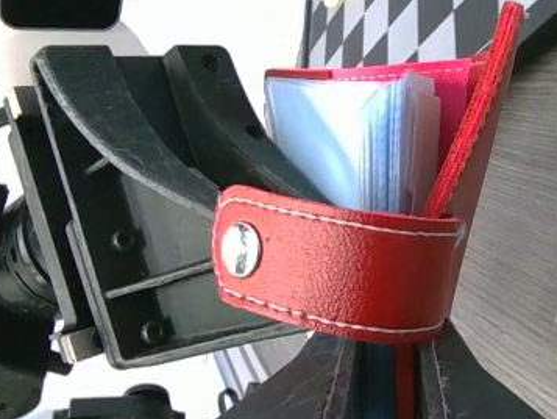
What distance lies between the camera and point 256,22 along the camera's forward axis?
71.7 cm

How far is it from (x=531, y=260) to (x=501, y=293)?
2.3cm

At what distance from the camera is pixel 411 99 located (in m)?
0.117

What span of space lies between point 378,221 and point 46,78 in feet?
0.476

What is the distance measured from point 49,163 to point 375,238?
157mm

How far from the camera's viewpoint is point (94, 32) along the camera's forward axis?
26.2 centimetres

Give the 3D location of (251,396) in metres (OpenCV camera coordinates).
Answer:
(-0.003, 0.026, 0.094)

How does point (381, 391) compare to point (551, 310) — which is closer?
point (381, 391)

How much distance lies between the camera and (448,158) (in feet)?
0.398

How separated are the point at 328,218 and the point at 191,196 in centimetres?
9.3

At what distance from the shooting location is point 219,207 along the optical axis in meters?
0.120

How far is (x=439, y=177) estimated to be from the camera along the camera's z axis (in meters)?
0.121

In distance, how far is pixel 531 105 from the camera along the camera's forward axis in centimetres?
28.7

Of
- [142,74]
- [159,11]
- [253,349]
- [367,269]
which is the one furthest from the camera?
[159,11]

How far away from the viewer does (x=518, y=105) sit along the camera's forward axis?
29.6 cm

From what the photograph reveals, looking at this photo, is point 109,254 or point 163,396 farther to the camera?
point 163,396

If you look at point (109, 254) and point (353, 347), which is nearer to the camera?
point (353, 347)

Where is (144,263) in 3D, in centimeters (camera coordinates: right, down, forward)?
(-4.1, 1.7, 22.2)

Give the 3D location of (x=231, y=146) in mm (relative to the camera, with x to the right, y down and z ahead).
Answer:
(-14, -20, 224)

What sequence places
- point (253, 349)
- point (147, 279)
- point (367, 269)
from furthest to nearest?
point (253, 349), point (147, 279), point (367, 269)

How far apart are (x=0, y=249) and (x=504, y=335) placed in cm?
20.9

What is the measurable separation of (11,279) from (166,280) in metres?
0.109

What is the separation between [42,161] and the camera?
0.765ft
